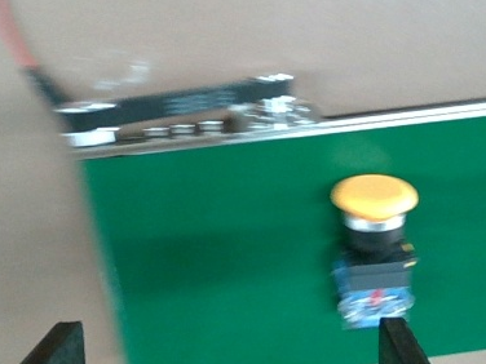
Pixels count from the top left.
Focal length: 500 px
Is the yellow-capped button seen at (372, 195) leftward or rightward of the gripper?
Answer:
Looks like right.
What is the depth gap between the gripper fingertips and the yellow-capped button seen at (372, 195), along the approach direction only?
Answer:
10.0 centimeters along the approach axis.
